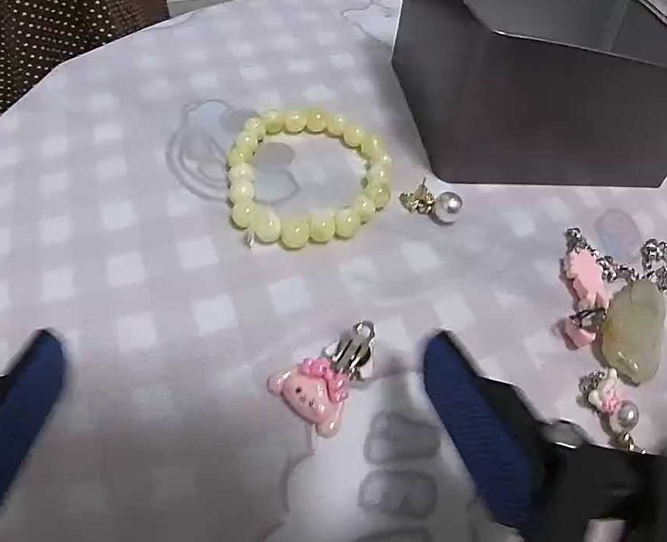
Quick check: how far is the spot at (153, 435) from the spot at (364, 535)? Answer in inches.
2.4 in
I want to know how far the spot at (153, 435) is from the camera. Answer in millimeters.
116 mm
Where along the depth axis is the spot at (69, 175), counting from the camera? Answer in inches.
6.3 in
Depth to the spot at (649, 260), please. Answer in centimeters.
17.7 cm
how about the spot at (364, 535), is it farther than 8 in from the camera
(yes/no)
No
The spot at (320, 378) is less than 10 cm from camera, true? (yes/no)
No
